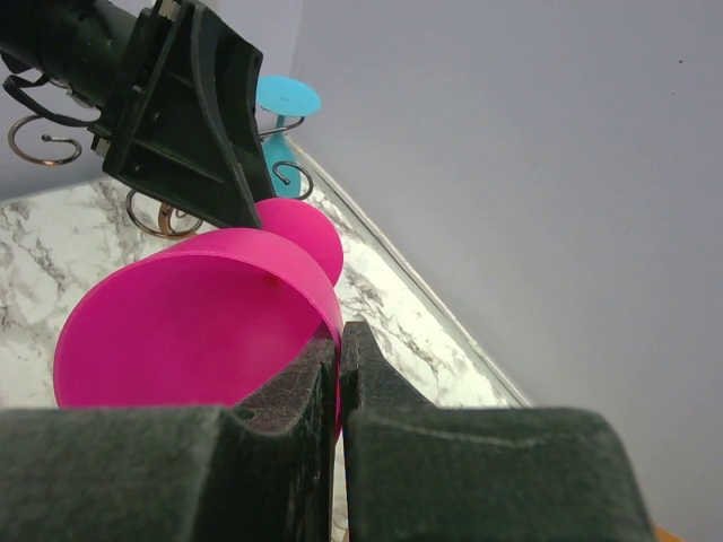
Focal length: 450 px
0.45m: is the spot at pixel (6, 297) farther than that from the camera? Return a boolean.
true

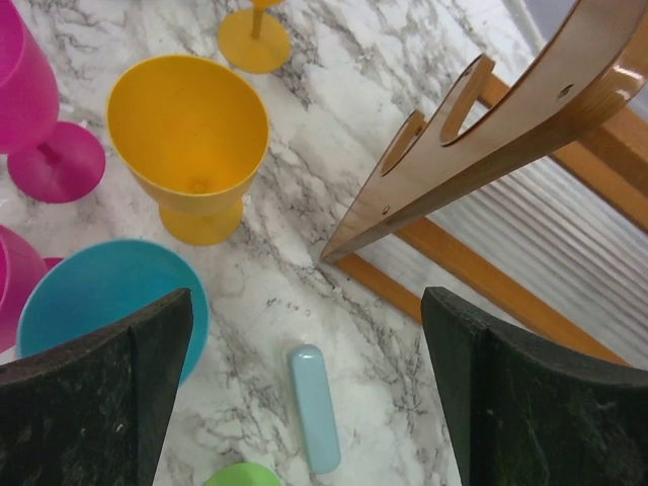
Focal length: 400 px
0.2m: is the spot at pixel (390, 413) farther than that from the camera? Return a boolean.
true

